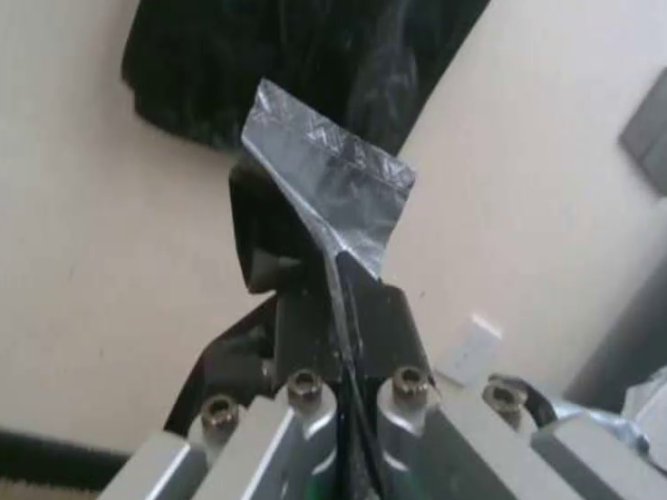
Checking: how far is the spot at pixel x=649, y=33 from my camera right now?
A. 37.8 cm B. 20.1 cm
A
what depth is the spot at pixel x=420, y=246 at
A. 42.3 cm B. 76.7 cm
A
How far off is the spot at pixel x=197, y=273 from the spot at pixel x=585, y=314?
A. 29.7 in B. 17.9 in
B
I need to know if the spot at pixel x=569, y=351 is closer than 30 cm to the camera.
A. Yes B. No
B
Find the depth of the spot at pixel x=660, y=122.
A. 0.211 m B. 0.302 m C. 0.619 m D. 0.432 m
D
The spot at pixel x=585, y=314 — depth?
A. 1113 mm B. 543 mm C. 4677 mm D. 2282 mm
B
